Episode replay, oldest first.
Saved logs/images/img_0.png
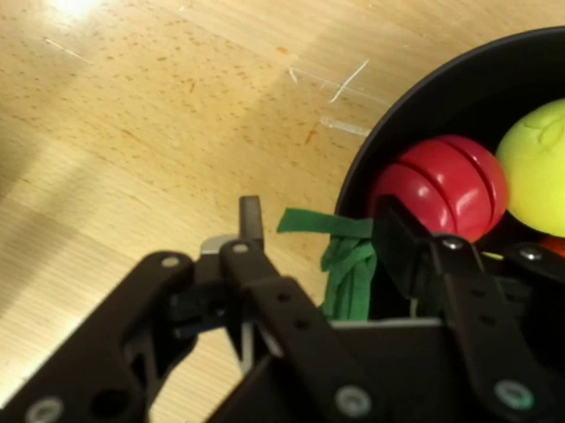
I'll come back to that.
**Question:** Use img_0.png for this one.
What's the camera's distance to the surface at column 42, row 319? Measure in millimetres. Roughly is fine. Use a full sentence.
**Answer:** Along the camera's viewing axis, the surface at column 42, row 319 is 237mm out.

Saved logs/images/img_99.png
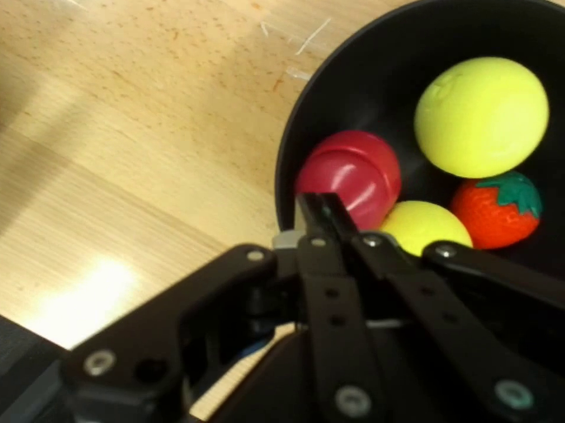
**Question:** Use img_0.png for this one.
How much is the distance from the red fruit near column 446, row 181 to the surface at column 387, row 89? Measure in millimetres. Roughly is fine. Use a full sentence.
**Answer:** The straight-line distance between the red fruit near column 446, row 181 and the surface at column 387, row 89 is 73mm.

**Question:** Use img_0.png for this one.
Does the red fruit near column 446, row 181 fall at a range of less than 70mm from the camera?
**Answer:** No.

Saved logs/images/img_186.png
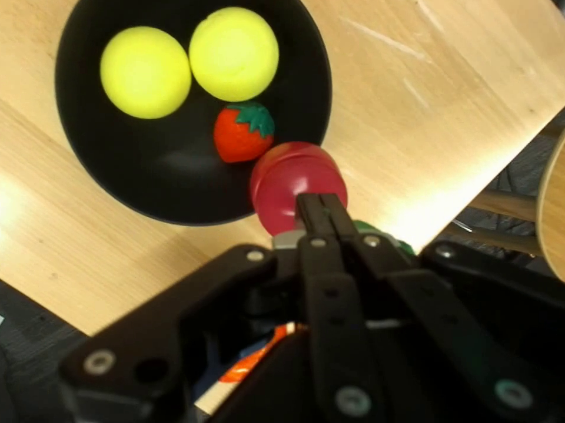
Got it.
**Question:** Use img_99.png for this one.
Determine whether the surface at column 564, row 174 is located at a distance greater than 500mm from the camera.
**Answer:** No.

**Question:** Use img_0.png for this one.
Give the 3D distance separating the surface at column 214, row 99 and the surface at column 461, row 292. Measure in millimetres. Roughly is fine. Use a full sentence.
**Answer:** The distance of the surface at column 214, row 99 from the surface at column 461, row 292 is about 166mm.

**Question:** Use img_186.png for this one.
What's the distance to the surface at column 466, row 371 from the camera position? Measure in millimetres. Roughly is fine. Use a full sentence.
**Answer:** The distance between the lens and the surface at column 466, row 371 is 75mm.

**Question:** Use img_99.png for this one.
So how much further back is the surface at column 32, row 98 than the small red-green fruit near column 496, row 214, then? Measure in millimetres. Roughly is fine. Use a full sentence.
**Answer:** From the camera, the surface at column 32, row 98 is more distant than the small red-green fruit near column 496, row 214 by 51mm.

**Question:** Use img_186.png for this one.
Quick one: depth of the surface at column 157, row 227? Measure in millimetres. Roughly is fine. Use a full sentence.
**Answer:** In camera coordinates, the surface at column 157, row 227 has a depth of 348mm.

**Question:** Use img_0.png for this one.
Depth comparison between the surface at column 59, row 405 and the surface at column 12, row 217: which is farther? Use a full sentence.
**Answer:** Between the surface at column 59, row 405 and the surface at column 12, row 217, the more distant from the lens is the surface at column 12, row 217.

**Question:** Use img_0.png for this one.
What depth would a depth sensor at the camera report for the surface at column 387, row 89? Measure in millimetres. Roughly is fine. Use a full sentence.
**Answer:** Seen from the camera, the surface at column 387, row 89 lies at a depth of 220mm.

